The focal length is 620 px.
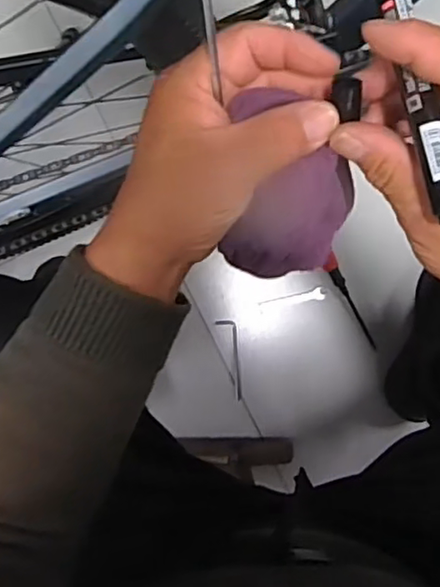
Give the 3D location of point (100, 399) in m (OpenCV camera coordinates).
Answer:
(-0.066, 0.059, 0.343)

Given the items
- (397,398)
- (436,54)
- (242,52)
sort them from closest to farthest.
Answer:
(436,54) < (242,52) < (397,398)

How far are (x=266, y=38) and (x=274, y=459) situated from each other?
70.0 centimetres

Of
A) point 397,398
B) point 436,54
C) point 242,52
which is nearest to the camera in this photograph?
point 436,54

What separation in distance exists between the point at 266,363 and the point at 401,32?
0.69 meters

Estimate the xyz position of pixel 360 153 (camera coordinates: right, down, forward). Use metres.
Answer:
(0.066, -0.065, 0.288)

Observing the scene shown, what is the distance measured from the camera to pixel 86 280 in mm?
323

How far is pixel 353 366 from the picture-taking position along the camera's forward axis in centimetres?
91.1

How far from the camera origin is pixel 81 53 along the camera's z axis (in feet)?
1.29

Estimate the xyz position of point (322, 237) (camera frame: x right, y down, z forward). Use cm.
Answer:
(5.3, -2.9, 31.7)

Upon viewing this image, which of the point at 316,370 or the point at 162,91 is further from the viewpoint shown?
the point at 316,370

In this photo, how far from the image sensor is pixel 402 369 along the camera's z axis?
891 mm

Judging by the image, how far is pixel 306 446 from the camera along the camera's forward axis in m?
0.91

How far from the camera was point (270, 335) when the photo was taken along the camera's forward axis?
3.004ft

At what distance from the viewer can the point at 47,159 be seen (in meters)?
0.65

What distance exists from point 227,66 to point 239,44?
11 mm

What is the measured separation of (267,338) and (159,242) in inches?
24.67

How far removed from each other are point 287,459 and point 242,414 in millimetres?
92

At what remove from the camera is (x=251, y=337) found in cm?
91.2

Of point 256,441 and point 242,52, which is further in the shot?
point 256,441

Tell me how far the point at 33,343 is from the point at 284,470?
0.64 m

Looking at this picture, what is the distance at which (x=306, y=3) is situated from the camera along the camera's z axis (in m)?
0.49

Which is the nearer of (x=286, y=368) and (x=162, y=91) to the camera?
(x=162, y=91)
